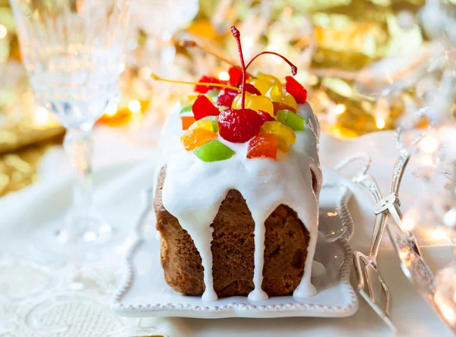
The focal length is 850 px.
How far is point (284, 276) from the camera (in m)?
0.40
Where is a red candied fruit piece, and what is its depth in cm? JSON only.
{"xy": [239, 124], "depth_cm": 40.4}
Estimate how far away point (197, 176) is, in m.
0.39
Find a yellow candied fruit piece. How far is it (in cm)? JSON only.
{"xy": [254, 103], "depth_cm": 42.5}
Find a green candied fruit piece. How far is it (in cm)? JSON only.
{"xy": [213, 152], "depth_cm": 39.7}
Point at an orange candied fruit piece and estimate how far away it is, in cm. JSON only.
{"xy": [197, 138], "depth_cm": 41.0}
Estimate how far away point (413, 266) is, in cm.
39.0
